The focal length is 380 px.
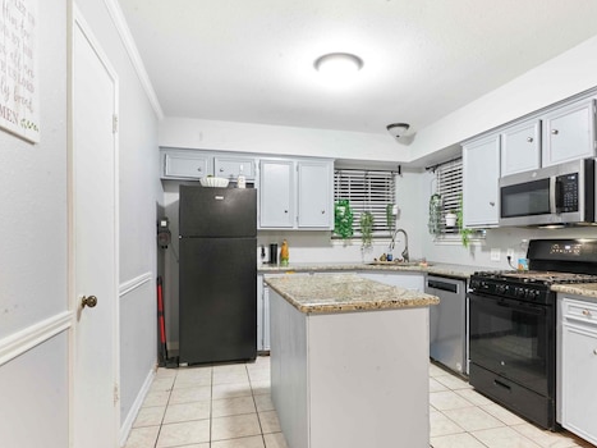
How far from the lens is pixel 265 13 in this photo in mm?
2290

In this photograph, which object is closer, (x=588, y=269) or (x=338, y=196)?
(x=588, y=269)

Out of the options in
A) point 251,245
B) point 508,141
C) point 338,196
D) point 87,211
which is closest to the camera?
point 87,211

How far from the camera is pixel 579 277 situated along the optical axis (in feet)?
8.19

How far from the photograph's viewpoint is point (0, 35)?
1113 millimetres

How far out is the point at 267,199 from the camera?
432cm

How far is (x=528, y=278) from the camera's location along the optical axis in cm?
249

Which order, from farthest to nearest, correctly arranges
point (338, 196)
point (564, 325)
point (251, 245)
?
point (338, 196) → point (251, 245) → point (564, 325)

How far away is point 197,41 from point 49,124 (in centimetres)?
147

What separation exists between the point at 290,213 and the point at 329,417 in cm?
286

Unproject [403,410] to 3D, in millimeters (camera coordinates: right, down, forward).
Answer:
(513, 906, 1795)

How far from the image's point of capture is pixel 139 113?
3.09 meters

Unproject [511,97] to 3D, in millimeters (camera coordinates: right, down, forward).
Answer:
(1753, -1027, 3069)

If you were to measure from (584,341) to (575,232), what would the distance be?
3.46 ft

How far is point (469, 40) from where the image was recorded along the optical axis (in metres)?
2.51

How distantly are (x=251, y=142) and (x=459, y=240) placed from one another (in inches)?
101

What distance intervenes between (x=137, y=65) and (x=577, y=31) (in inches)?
116

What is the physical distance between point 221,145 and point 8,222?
320 centimetres

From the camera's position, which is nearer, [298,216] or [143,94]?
[143,94]

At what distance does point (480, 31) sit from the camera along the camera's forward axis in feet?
7.87

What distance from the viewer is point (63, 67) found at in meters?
1.57

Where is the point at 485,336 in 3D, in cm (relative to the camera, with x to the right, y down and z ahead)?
(143, 86, 280)

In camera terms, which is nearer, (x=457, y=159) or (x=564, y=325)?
(x=564, y=325)
